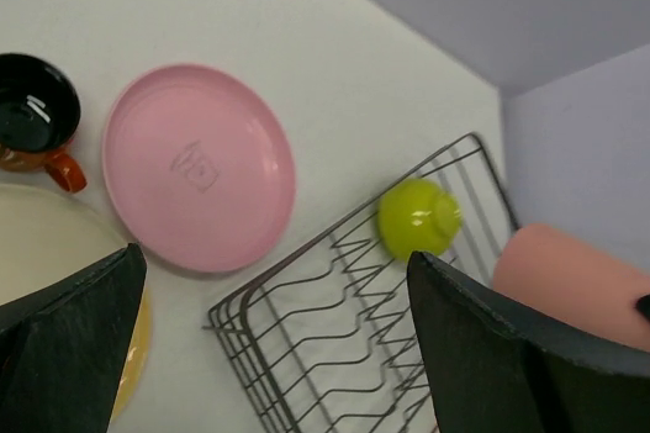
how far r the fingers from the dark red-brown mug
30.5 cm
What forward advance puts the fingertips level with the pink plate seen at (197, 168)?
24.0 cm
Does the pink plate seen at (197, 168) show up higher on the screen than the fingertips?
yes
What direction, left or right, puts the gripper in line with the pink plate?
left
